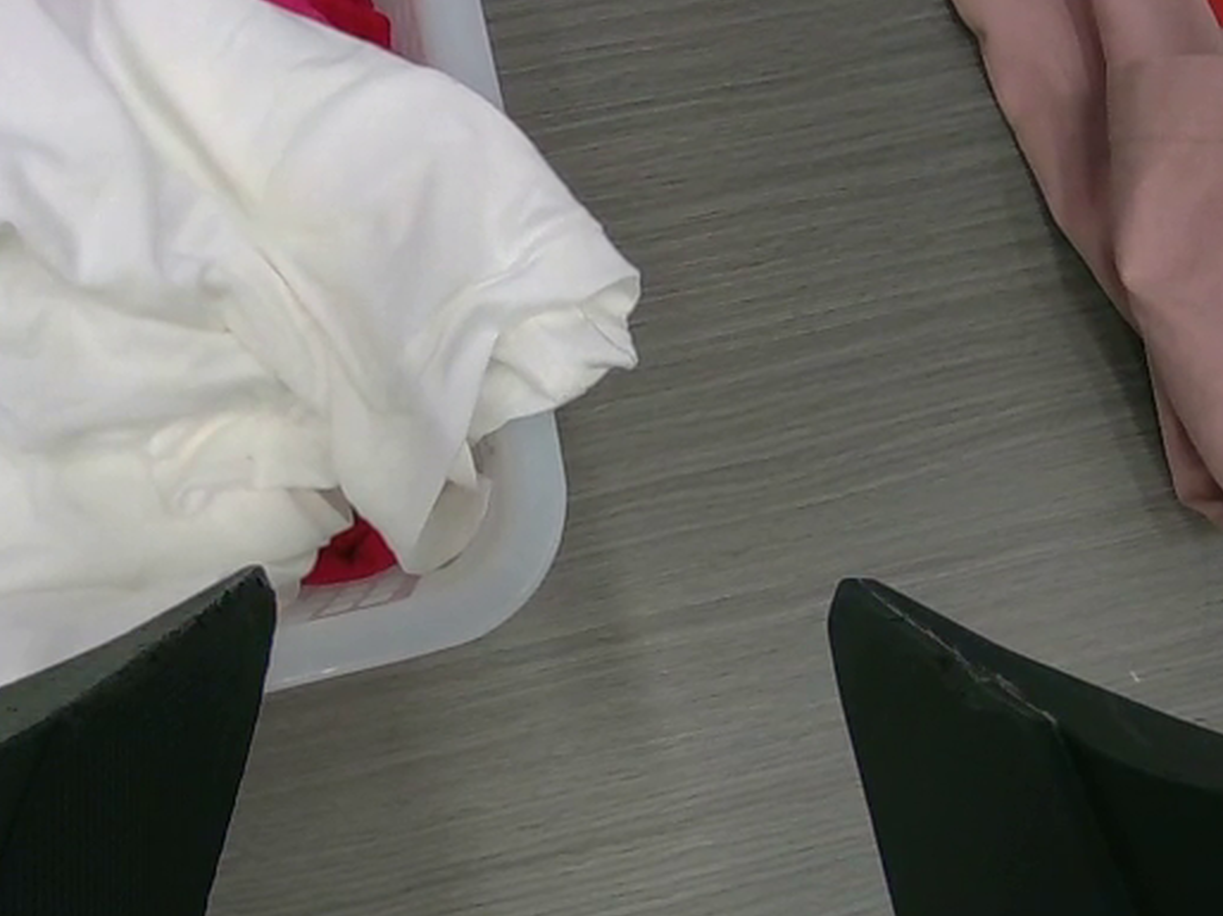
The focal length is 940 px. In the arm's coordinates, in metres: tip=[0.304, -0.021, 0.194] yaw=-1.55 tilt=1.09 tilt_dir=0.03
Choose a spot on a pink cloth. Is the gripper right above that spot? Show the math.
Pink cloth: pixel (1183, 153)
Going straight down, the gripper lands at: (564, 640)
Offset right in the picture ≈ 0.224 m
Offset up in the picture ≈ 0.172 m
Picture right, in the arm's axes = (cos(yaw), sin(yaw)) = (cos(-1.55), sin(-1.55)) = (0.021, -1.000)
Picture up, in the arm's axes = (-sin(yaw), cos(yaw)) = (1.000, 0.021)
Move = offset right × picture right + offset up × picture up = 0.224 × (0.021, -1.000) + 0.172 × (1.000, 0.021) = (0.177, -0.220) m
Goal = tip + move = (0.304, -0.021) + (0.177, -0.220) = (0.481, -0.241) m
Distance to move = √(0.177² + (-0.220)²) = 0.282 m
Lined up (within 0.02 m)? 0.282 ≥ 0.02, so no
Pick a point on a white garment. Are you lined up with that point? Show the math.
White garment: pixel (179, 265)
Going straight down, the gripper lands at: (564, 640)
Offset right in the picture ≈ -0.083 m
Offset up in the picture ≈ 0.075 m
Picture right, in the arm's axes = (cos(yaw), sin(yaw)) = (cos(-1.55), sin(-1.55)) = (0.021, -1.000)
Picture up, in the arm's axes = (-sin(yaw), cos(yaw)) = (1.000, 0.021)
Move = offset right × picture right + offset up × picture up = -0.083 × (0.021, -1.000) + 0.075 × (1.000, 0.021) = (0.073, 0.085) m
Goal = tip + move = (0.304, -0.021) + (0.073, 0.085) = (0.377, 0.064) m
Distance to move = √(0.073² + 0.085²) = 0.112 m
Lined up (within 0.02 m)? 0.112 ≥ 0.02, so no
